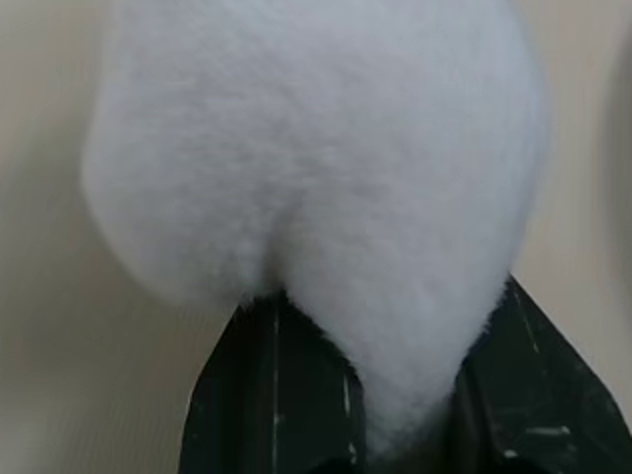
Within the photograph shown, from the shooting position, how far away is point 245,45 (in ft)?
0.216

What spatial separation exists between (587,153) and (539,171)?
6.2cm

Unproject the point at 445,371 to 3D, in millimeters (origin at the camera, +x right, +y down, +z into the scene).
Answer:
(11, 11, 66)

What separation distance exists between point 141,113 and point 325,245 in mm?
20

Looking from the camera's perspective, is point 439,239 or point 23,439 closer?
point 439,239

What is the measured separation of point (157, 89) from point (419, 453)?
1.54 inches

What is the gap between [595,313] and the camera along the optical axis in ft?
0.397

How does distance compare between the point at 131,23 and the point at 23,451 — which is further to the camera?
the point at 23,451

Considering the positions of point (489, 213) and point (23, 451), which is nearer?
point (489, 213)

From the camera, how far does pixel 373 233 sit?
6.6 centimetres

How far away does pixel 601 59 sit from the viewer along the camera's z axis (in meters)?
0.140

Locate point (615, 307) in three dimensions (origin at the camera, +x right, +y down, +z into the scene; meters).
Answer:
(0.045, 0.011, 0.121)

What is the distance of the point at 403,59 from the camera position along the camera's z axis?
0.067 meters

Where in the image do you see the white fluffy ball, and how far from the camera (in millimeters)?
[315, 97], 65 millimeters

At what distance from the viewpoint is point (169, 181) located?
68mm

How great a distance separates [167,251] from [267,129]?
0.015 meters

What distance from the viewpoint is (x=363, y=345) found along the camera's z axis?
0.217 ft

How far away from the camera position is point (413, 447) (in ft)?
0.227
